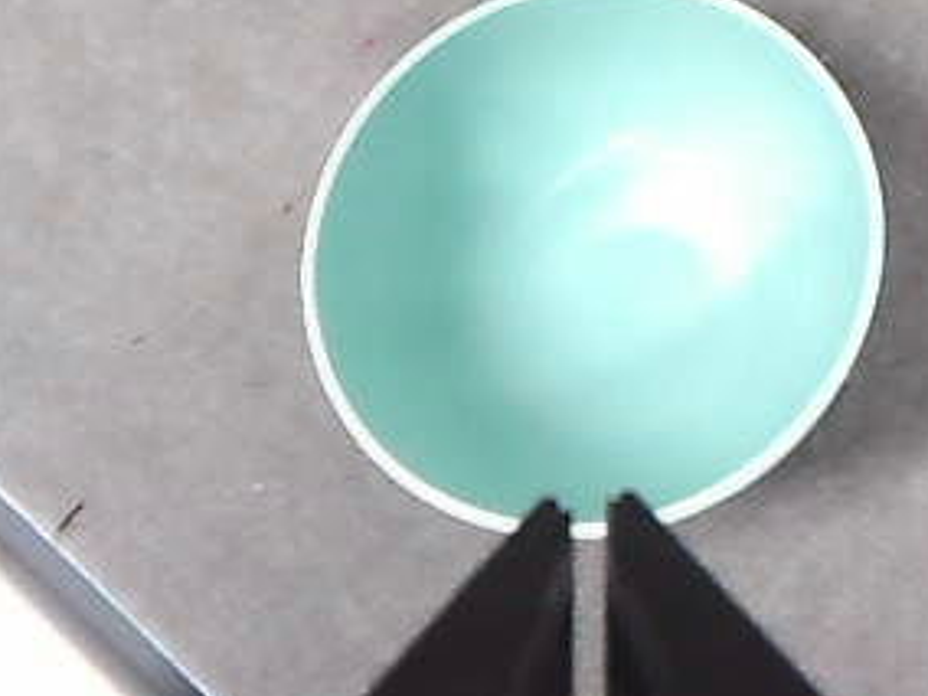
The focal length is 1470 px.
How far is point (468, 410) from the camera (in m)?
0.321
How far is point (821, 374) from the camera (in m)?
0.283
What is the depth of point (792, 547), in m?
0.319
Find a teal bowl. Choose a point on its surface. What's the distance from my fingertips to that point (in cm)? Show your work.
Where the fingertips would meet: at (593, 545), depth: about 12.3 cm
Teal bowl: at (596, 243), depth: about 34.7 cm
Ahead = object depth - fingertip depth = 34.7 - 12.3 = 22.4 cm
Right of the fingertips: about 0.3 cm
Down from the fingertips: about -1.8 cm
Distance = sqrt(ahead^2 + right^2 + down^2) = sqrt(22.4^2 + 0.3^2 + (-1.8)^2) = 22.5 cm
